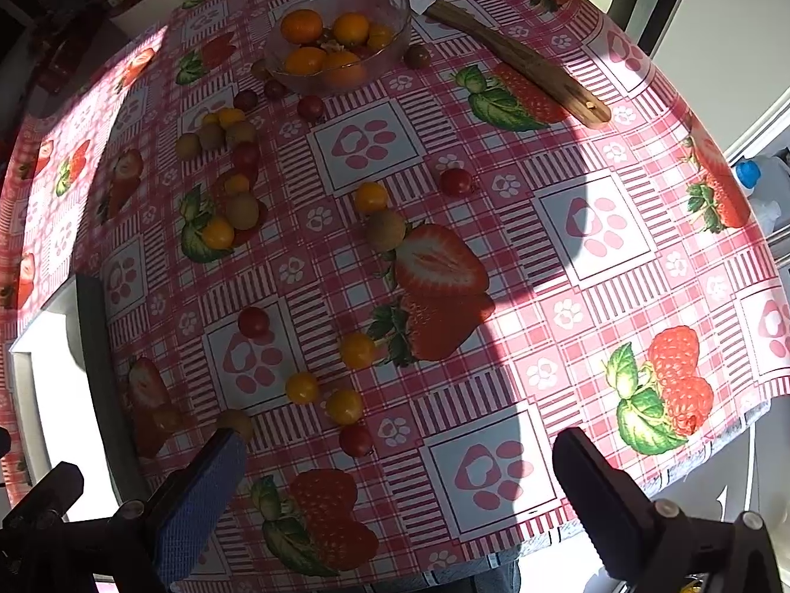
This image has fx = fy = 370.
**If the box drawn around the red cherry tomato located at (x=253, y=320) is expanded until it covers the dull tan fruit located at (x=385, y=226) too, which vertical edge of the box stays where it was, the right or left one?
1: left
2: right**
1

**Exchanging the red cherry tomato located at (x=253, y=320) with the dull tan fruit located at (x=385, y=226), does the red cherry tomato located at (x=253, y=320) travel toward the image's left or right side?
1: right
2: left**
1

